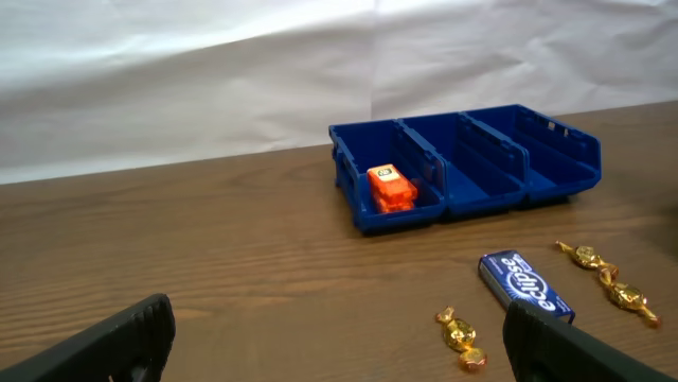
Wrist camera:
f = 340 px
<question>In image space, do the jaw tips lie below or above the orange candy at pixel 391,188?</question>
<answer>In the picture, the jaw tips are below the orange candy at pixel 391,188.</answer>
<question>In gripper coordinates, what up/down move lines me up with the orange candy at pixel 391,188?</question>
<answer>The gripper should go 4.0 in down.</answer>
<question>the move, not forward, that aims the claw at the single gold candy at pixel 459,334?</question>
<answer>Correction is 3.6 in right and 5.8 in down.</answer>
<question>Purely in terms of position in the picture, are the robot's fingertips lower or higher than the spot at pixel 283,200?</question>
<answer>The robot's fingertips are lower in the picture.</answer>
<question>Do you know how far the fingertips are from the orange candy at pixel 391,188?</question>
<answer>It's 12.3 in.</answer>
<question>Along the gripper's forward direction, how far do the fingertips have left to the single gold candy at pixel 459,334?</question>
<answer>5.0 in or so.</answer>
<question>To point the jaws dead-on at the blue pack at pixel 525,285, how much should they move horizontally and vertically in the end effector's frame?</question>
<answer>Shift 6.1 in right and 5.0 in down.</answer>
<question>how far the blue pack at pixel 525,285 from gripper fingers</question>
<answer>10.3 in, roughly.</answer>
